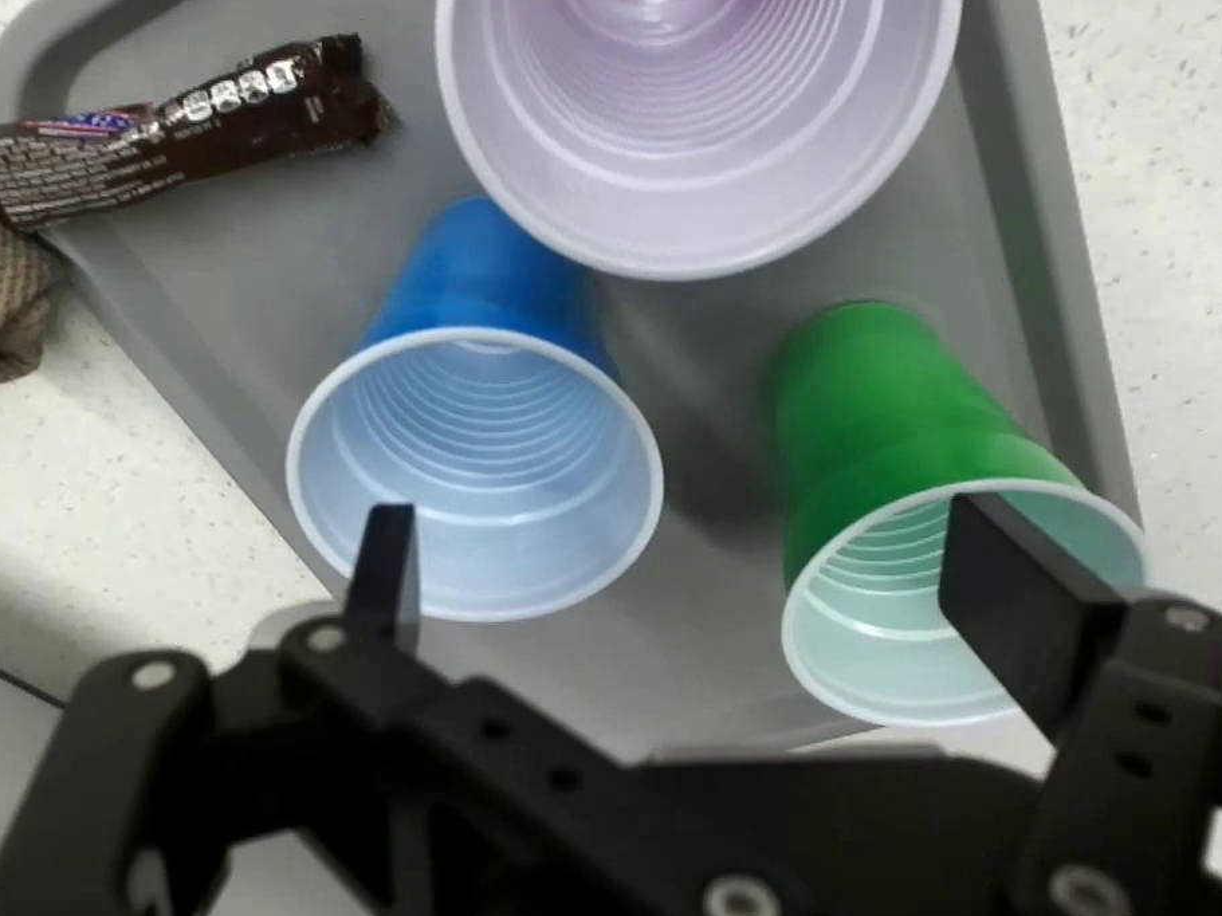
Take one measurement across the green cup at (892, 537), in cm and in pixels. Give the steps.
Physical size ~ 8.8 cm
Edges: (785, 651), (1008, 416)
Size in the image = sqrt((1008 - 785)**2 + (651 - 416)**2) = 324 px
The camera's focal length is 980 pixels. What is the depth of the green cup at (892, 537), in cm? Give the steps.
Distance = focal length * physical size / size in the image = 980 * 8.8 / 324 = 26.6 cm
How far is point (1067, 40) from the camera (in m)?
0.285
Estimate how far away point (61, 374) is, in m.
0.383
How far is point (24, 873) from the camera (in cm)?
7.9
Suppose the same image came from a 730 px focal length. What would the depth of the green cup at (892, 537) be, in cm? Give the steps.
Distance = focal length * physical size / size in the image = 730 * 8.8 / 324 = 19.8 cm
